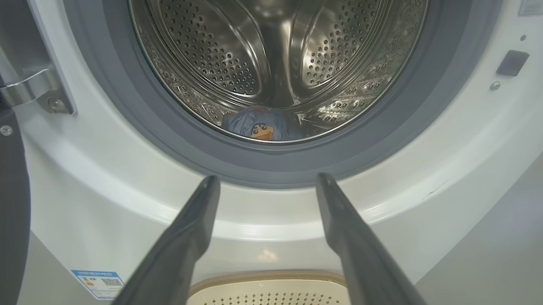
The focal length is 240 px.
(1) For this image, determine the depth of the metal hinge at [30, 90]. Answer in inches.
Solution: 6.3 inches.
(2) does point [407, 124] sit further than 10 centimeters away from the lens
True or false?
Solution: True.
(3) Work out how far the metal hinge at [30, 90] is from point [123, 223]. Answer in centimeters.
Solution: 16.7 centimeters.
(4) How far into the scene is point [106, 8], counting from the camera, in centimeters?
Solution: 15.5 centimeters.
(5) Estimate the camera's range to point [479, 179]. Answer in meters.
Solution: 0.264 meters.
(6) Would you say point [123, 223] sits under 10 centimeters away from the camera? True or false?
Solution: False.
